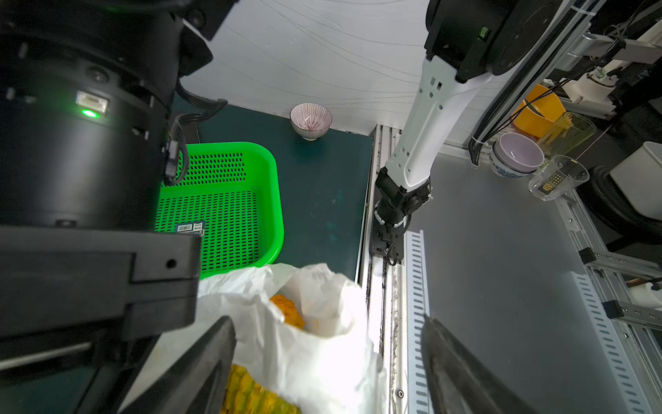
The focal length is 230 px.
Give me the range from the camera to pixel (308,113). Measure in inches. ~24.7 inches
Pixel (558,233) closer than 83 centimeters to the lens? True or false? true
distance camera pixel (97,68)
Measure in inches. ~3.5 inches
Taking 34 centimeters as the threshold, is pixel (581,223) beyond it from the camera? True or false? true
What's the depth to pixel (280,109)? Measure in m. ~0.707 meters
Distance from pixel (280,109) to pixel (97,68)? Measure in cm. ~65.4 centimeters
